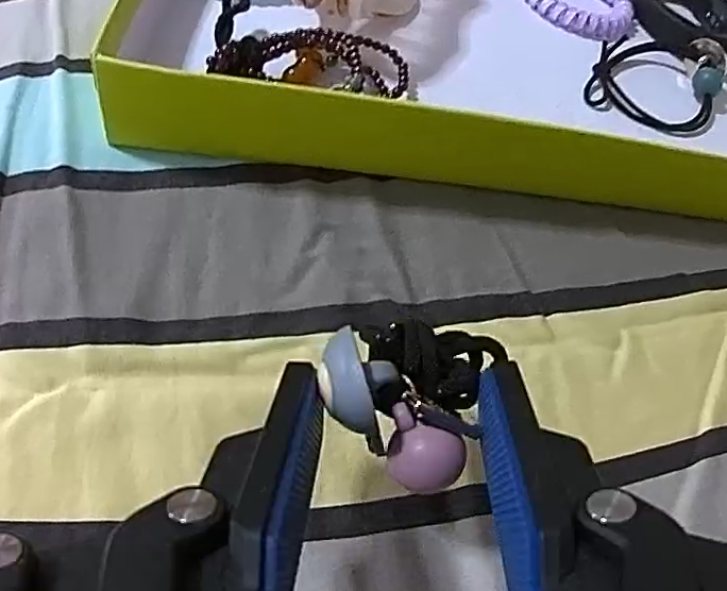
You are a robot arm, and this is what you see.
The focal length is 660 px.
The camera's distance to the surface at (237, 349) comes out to 0.162 m.
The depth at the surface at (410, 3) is 0.235 m.
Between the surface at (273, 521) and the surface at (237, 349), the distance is 0.083 m.
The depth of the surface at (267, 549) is 0.079 m.
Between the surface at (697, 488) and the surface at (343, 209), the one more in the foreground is the surface at (697, 488).
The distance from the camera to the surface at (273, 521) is 0.083 m.
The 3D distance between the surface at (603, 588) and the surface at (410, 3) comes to 0.222 m.
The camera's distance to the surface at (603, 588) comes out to 0.072 m.
